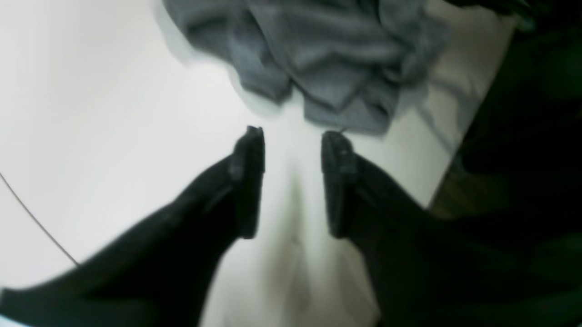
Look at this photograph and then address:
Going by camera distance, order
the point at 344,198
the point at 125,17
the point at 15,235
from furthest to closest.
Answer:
the point at 125,17, the point at 15,235, the point at 344,198

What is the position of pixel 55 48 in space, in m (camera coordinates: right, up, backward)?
(-0.200, 0.098, -0.201)

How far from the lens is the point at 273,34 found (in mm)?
255

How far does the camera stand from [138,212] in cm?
19.0

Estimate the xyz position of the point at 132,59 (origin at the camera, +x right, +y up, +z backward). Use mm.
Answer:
(-147, 96, -221)

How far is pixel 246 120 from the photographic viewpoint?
0.795 feet

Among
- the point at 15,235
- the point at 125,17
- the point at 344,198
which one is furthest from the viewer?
the point at 125,17

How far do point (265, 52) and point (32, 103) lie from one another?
20.0 cm

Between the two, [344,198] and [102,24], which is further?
[102,24]

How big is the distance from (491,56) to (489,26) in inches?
3.22

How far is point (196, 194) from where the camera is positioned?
69 mm

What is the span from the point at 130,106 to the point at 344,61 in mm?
226

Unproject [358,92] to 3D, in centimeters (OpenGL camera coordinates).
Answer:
(7.5, 8.9, -29.8)

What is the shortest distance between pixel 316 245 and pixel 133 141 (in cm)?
18.1

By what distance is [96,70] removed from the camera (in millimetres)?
208

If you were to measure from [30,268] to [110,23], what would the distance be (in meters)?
0.208

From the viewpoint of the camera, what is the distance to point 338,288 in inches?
8.83

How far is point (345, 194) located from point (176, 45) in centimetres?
24.4

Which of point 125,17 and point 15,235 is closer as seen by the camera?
point 15,235

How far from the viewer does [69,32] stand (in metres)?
0.208

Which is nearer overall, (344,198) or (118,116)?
(344,198)

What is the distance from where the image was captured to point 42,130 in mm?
184

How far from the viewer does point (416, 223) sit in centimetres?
5.9
